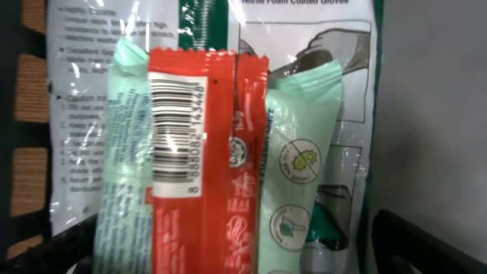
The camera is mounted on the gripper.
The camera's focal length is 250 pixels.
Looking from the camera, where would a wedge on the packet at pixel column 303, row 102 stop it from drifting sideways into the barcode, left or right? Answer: left
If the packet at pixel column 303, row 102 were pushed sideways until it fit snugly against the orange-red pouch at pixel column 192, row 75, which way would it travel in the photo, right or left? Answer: left
